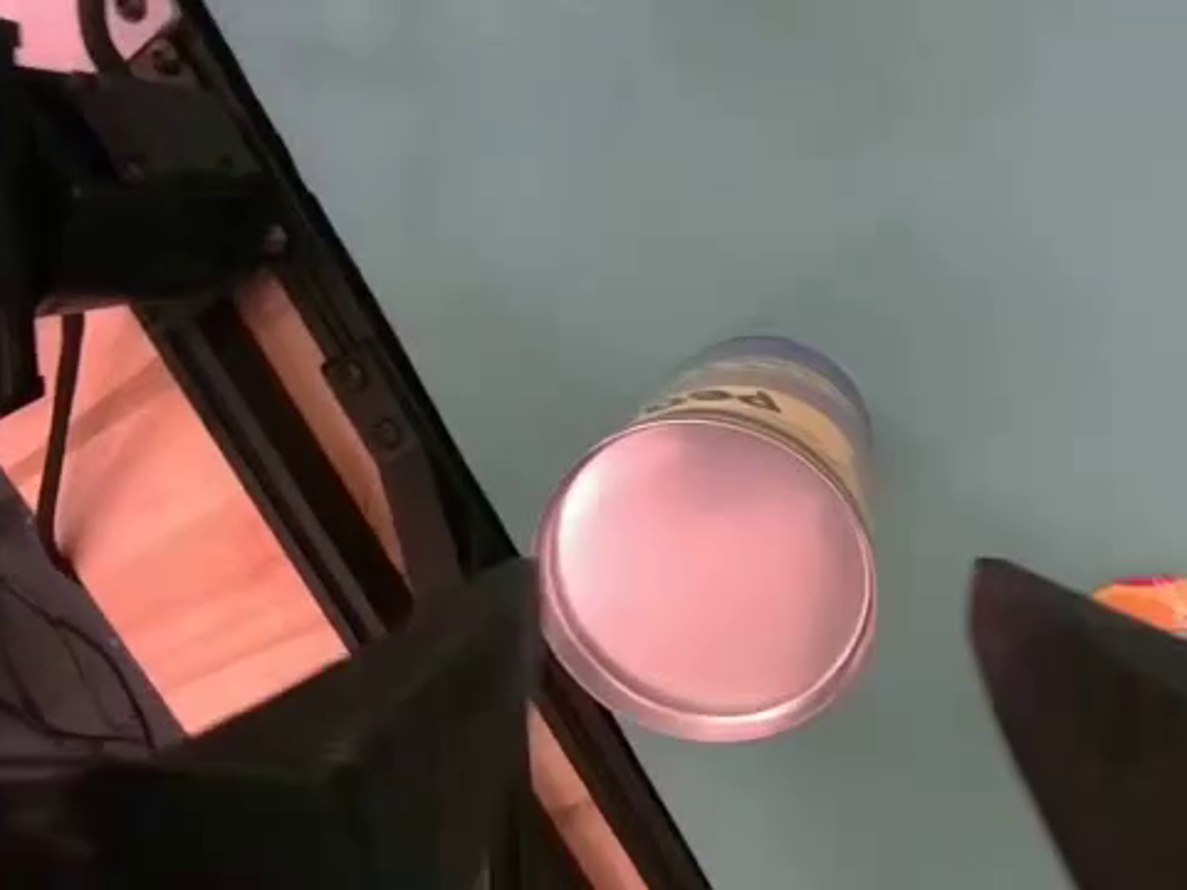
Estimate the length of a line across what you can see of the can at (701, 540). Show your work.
Actual size ≈ 6.8 cm
Edges: (535, 546), (868, 534)
Size in pixels = √((868 - 535)² + (546 - 534)²) = 333 px
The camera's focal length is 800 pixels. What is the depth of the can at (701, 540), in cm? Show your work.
Distance from the camera = focal length · actual size / size in pixels = 800 · 6.8 / 333 = 16.3 cm
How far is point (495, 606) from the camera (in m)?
0.09
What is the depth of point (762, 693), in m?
0.16
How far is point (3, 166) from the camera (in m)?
0.17
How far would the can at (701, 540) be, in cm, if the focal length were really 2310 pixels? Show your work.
Distance from the camera = focal length · actual size / size in pixels = 2310 · 6.8 / 333 = 47.2 cm
